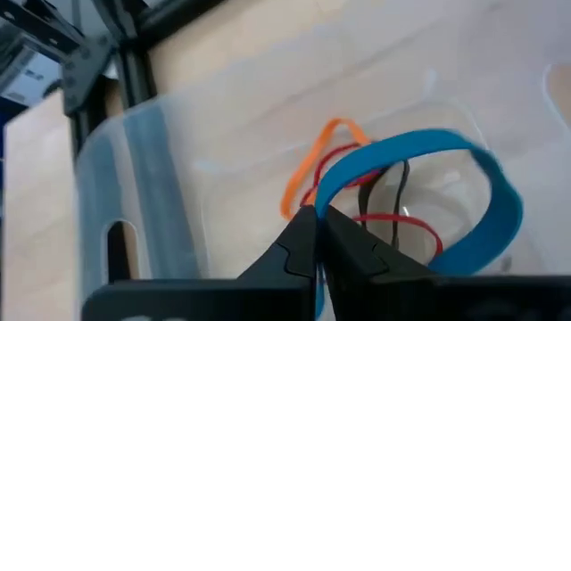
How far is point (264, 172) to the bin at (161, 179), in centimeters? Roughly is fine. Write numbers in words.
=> Eight centimetres.
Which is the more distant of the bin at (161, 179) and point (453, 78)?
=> The bin at (161, 179).
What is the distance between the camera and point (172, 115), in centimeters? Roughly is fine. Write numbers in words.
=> Twenty-four centimetres.
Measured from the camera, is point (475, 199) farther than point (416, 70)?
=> No.
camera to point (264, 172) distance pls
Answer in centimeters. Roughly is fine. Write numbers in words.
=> Twenty centimetres.
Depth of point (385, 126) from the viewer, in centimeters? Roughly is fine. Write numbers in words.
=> Eighteen centimetres.
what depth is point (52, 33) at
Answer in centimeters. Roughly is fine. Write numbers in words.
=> One hundred sixteen centimetres.
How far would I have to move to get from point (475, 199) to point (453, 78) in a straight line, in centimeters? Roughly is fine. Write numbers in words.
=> Seven centimetres.
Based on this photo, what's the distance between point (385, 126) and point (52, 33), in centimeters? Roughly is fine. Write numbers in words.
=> One hundred fifty centimetres.
